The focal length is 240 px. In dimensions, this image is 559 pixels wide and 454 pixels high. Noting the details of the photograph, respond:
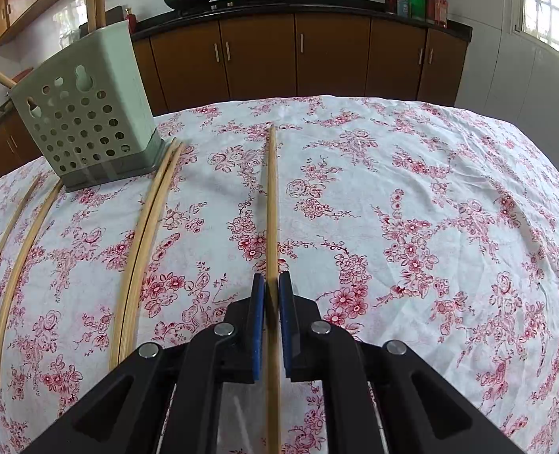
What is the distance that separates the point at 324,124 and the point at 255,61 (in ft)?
3.692

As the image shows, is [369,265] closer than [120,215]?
Yes

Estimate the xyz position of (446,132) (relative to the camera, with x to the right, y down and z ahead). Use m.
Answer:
(0.220, -0.121, 0.248)

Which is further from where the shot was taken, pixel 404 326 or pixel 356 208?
pixel 356 208

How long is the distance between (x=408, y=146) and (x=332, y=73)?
1.209 meters

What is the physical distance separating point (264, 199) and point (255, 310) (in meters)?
0.102

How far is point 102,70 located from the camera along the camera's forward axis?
11.8cm

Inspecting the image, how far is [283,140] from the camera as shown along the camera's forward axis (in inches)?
8.92

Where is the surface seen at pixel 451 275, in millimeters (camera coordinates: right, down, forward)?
(111, 32, 127)

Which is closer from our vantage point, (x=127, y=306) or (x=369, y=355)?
(x=369, y=355)

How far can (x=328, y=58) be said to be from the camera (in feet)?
3.508

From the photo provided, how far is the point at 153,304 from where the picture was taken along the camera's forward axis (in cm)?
12.5

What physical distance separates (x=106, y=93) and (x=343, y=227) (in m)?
0.207

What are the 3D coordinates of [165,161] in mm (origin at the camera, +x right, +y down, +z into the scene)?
(-107, -61, 207)

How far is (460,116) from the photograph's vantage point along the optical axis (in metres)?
0.288

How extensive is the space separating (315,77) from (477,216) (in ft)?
4.249

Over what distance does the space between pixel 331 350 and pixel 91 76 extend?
227 mm

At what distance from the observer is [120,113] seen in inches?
6.07

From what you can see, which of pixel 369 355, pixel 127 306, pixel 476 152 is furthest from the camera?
pixel 476 152

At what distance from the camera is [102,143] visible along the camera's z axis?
0.559ft

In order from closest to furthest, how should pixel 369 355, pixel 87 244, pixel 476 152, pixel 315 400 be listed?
1. pixel 369 355
2. pixel 315 400
3. pixel 87 244
4. pixel 476 152

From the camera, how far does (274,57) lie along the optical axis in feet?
3.457

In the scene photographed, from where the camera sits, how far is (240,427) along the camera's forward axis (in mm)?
85
